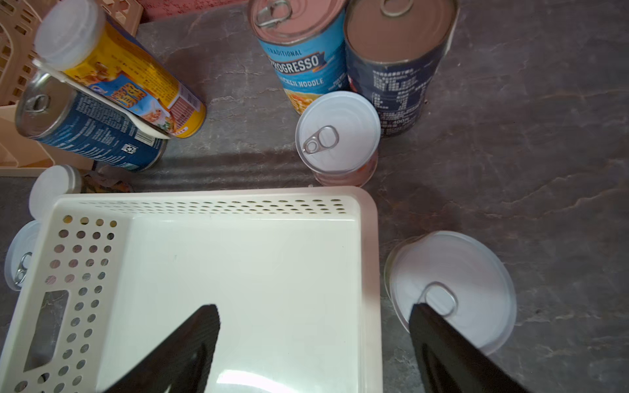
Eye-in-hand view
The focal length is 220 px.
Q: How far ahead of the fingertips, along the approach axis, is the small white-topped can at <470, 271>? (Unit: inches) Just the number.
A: 1.9
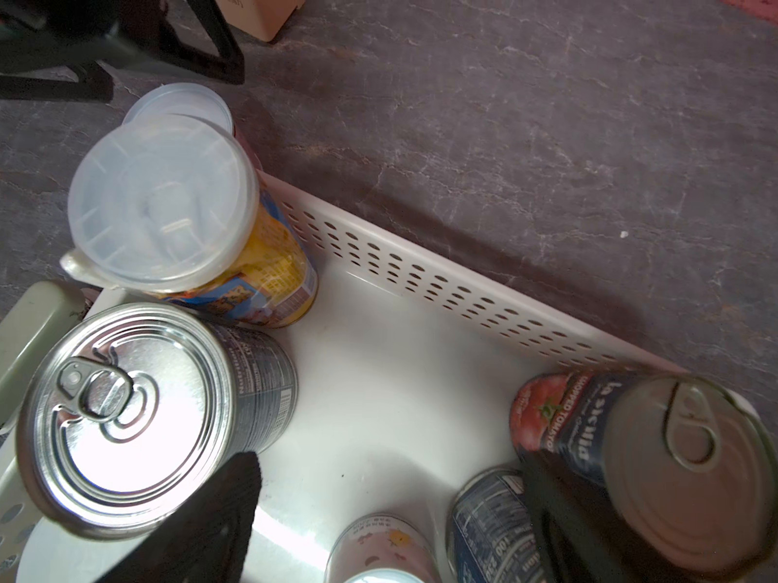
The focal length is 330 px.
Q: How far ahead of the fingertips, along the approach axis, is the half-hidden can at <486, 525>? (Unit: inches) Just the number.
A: 1.6
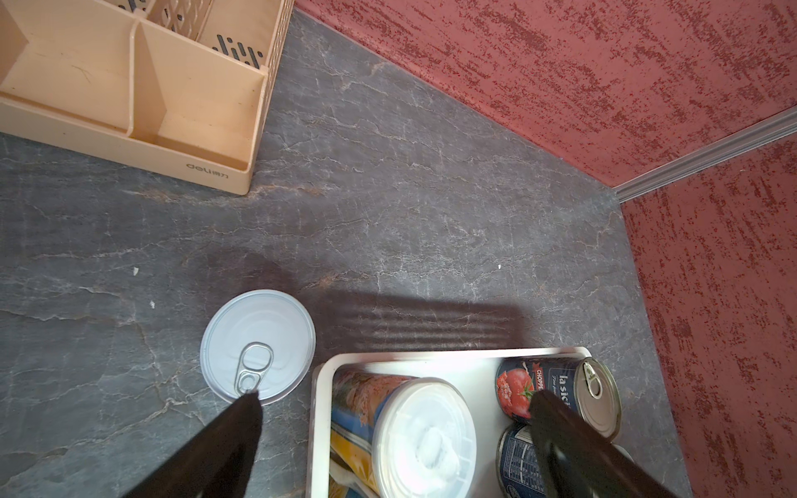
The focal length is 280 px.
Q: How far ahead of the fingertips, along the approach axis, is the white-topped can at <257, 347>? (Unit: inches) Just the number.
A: 3.4
